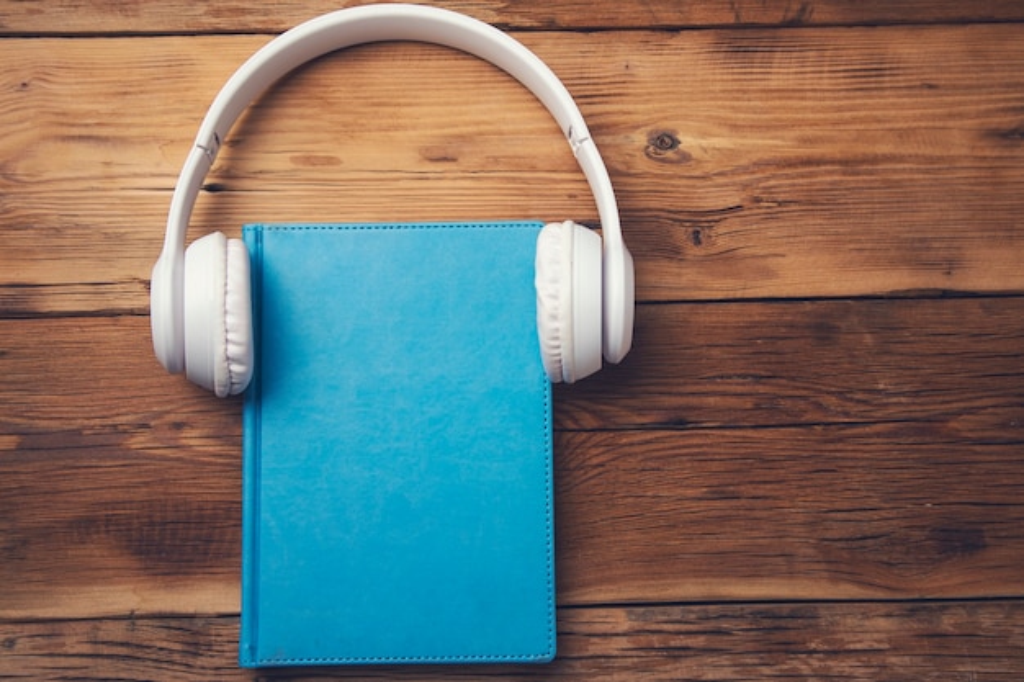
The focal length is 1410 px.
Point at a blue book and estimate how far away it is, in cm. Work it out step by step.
Pixel: (396, 448)
Edges: (393, 226), (399, 661)
Apparent size = √((399 - 393)² + (661 - 226)²) = 435 px
Real size ≈ 21.4 cm
Distance = focal length × real size / apparent size = 1410 × 21.4 / 435 = 69.4 cm
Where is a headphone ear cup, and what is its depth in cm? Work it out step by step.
Pixel: (218, 314)
Edges: (215, 233), (221, 396)
Apparent size = √((221 - 215)² + (396 - 233)²) = 163 px
Real size ≈ 7.5 cm
Distance = focal length × real size / apparent size = 1410 × 7.5 / 163 = 64.9 cm
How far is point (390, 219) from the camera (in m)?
0.712
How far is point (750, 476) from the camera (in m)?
0.714
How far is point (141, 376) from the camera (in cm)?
70.6
